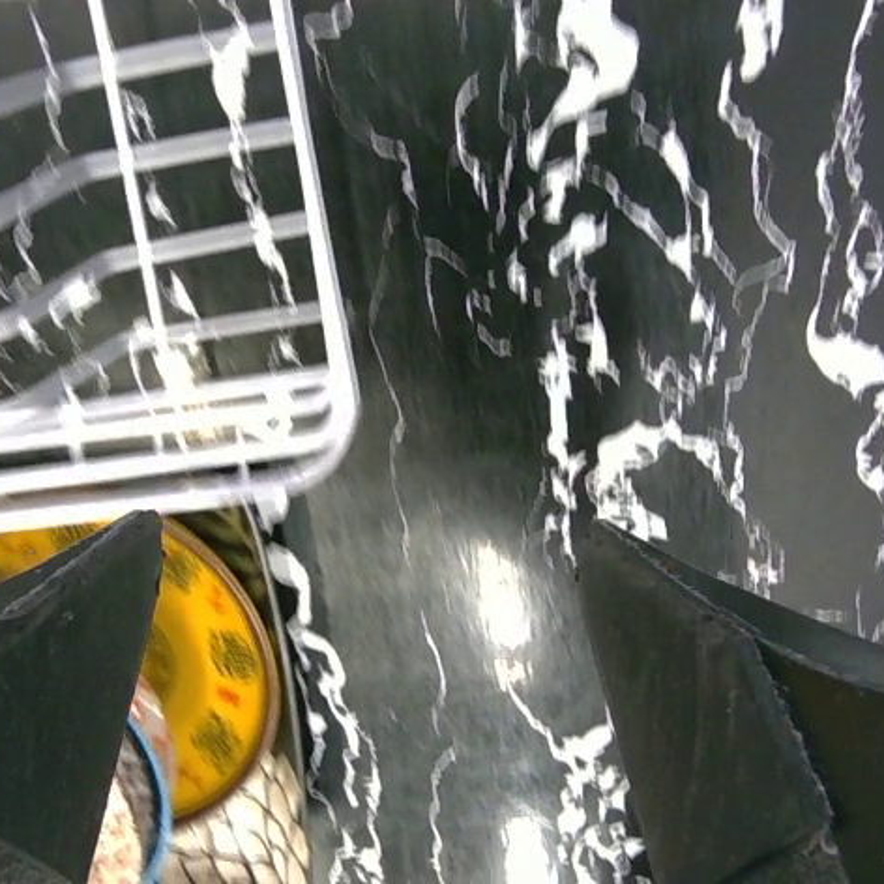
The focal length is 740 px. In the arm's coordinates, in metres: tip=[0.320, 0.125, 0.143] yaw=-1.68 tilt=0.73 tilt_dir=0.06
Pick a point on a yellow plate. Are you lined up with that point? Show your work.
Yellow plate: at (205, 680)
Going straight down, the gripper lands at: (418, 441)
Gap right in the image ≈ -0.085 m
Gap up in the image ≈ -0.097 m
Image right, in the arm's axes = (cos(yaw), sin(yaw)) = (cos(-1.68), sin(-1.68)) = (-0.109, -0.994)
Image up, in the arm's axes = (-sin(yaw), cos(yaw)) = (0.994, -0.109)
Move = gap right × image right + gap up × image up = -0.085 × (-0.109, -0.994) + (-0.097) × (0.994, -0.109) = (-0.087, 0.095) m
Goal = tip + move = (0.320, 0.125) + (-0.087, 0.095) = (0.233, 0.220) m
Distance to move = √((-0.087)² + 0.095²) = 0.129 m
Lined up (within 0.02 m)? 0.129 ≥ 0.02, so no
